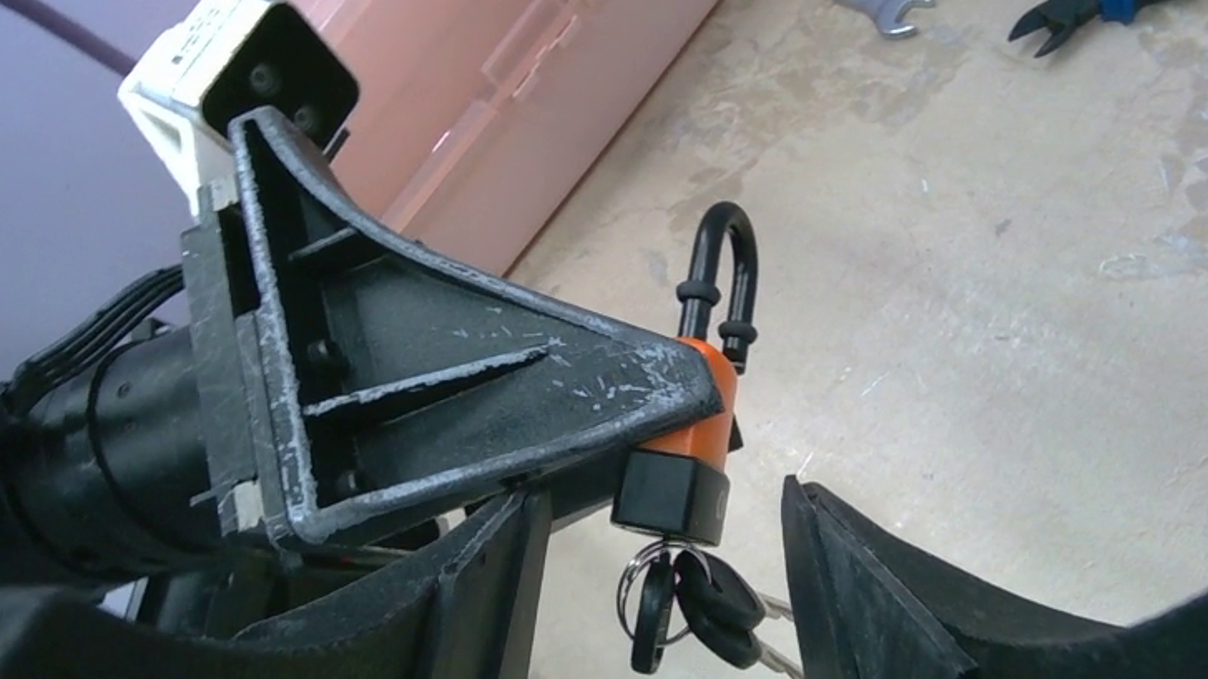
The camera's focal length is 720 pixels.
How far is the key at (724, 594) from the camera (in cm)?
16.5
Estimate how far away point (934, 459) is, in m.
0.350
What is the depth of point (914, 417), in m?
0.363
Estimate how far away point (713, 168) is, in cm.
50.0
